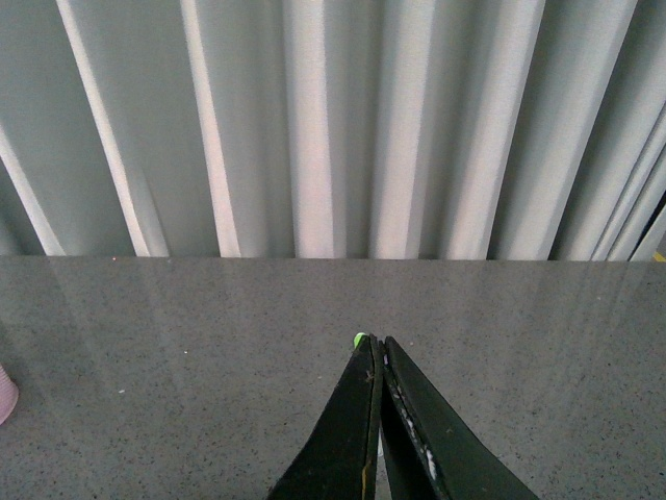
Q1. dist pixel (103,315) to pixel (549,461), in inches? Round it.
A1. 19 inches

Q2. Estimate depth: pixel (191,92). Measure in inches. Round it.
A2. 20 inches

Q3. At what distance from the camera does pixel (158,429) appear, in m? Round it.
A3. 0.36 meters

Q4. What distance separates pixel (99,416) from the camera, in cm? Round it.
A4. 37 centimeters

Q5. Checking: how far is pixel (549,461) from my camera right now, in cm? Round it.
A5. 33 centimeters

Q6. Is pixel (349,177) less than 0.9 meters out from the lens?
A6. Yes

